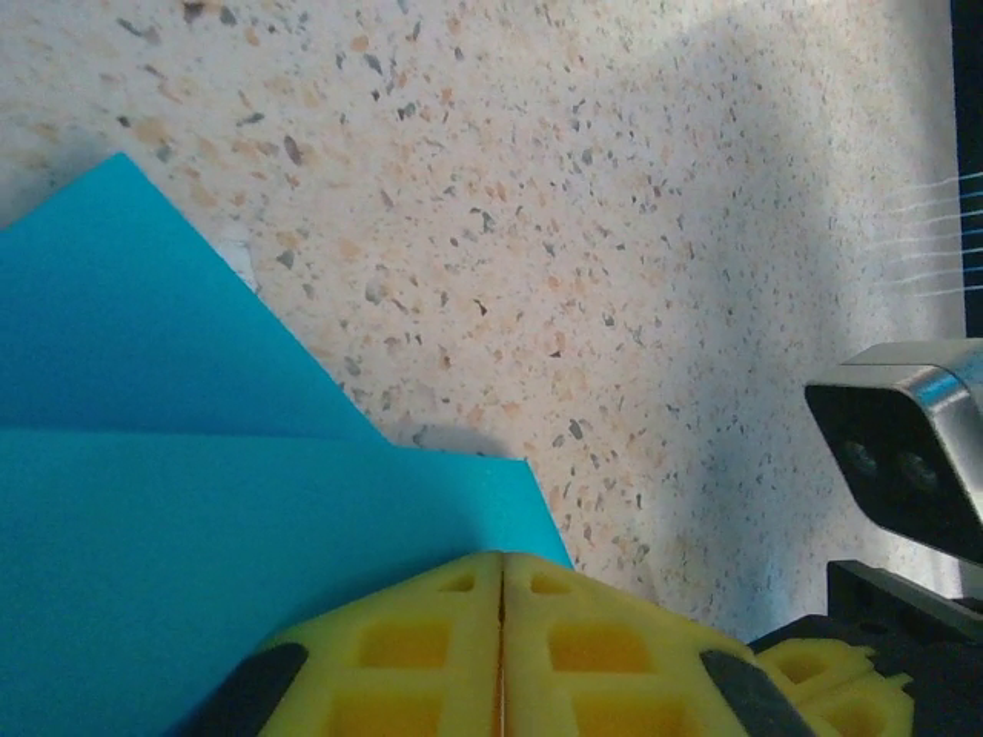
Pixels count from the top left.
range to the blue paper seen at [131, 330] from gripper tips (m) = 0.063
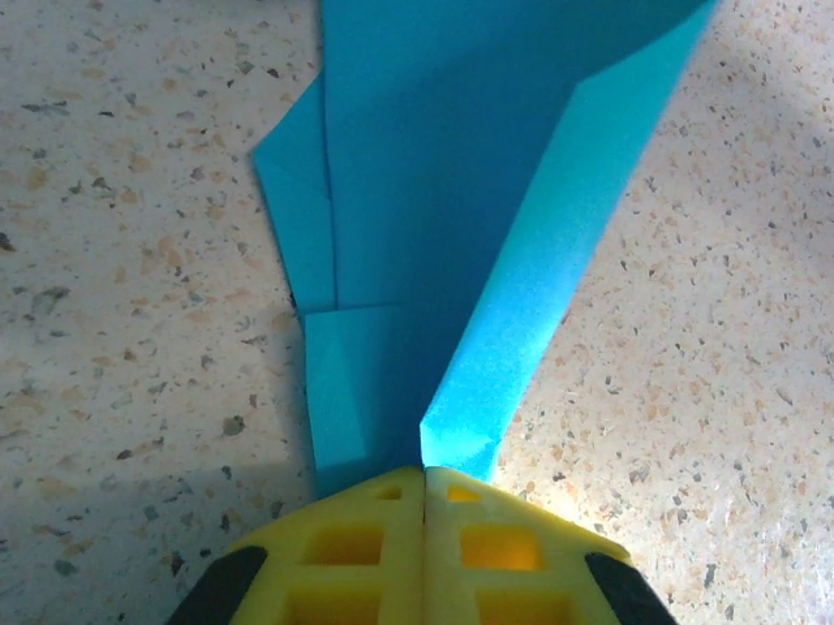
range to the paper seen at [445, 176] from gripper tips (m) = 0.068
